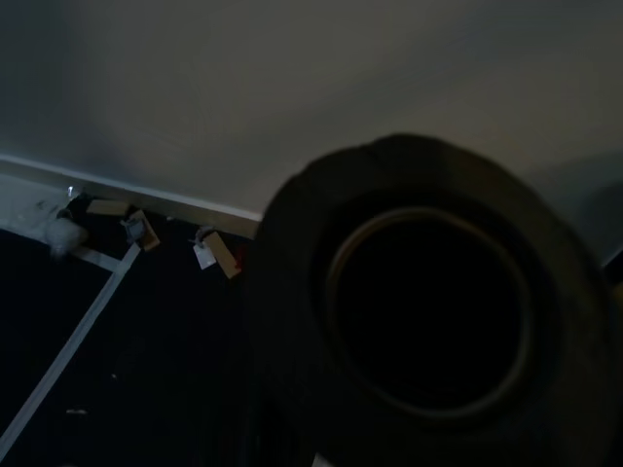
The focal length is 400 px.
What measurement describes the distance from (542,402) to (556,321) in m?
0.026

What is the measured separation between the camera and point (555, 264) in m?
0.119

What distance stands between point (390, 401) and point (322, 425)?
0.59 inches

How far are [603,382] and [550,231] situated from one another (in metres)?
0.052

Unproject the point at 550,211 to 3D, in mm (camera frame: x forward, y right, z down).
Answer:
(157, 94, -8)

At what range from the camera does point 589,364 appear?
9.6 centimetres

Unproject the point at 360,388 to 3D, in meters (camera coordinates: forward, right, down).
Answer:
(0.081, 0.009, 0.032)

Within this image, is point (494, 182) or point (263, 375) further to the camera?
point (494, 182)

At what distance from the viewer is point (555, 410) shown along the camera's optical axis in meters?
0.088

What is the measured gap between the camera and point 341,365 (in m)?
0.081

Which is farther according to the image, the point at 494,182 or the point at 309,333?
the point at 494,182

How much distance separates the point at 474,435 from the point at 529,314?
4.7 centimetres

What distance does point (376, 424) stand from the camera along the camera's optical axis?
76 mm

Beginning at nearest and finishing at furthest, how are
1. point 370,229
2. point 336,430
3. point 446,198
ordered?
point 336,430 → point 370,229 → point 446,198

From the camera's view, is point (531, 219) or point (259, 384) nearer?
point (259, 384)

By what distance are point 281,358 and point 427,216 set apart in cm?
4.5

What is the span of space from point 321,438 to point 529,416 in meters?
0.047

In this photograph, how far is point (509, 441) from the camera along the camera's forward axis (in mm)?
81

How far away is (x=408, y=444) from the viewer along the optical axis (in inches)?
2.97

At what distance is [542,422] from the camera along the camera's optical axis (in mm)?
85

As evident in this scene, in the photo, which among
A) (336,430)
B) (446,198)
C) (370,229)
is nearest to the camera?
(336,430)

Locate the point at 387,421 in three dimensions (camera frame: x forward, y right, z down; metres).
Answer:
(0.077, 0.014, 0.037)

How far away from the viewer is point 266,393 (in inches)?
3.20
